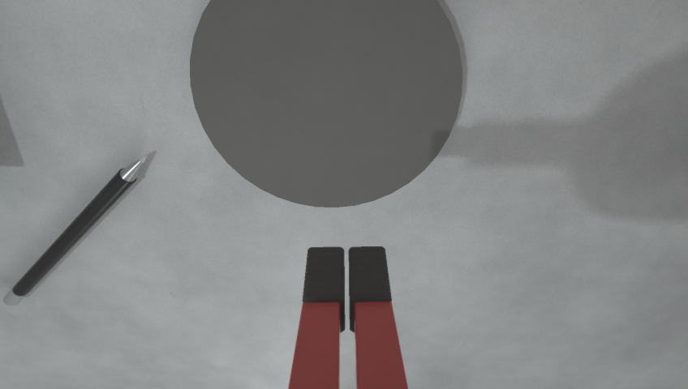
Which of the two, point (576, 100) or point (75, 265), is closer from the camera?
point (576, 100)

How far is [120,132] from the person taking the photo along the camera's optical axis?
154 millimetres

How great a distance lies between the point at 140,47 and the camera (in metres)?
0.13

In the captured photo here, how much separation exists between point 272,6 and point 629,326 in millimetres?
249

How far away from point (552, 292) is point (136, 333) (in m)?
0.24

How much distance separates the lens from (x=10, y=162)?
16.3 centimetres

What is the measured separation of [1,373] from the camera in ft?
0.85

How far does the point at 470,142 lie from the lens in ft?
0.50

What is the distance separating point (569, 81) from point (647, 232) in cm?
9.3

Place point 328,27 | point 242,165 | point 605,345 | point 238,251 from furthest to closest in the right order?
1. point 605,345
2. point 238,251
3. point 242,165
4. point 328,27

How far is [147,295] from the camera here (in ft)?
0.69

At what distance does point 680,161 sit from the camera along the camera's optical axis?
0.514 feet

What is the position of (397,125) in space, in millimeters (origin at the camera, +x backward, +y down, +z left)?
(-145, -26, -20)

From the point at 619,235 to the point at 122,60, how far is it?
8.79 inches

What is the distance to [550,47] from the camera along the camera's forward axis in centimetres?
13.2

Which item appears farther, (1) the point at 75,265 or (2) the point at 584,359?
(2) the point at 584,359

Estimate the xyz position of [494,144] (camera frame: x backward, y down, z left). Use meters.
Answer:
(-0.154, -0.020, -0.060)
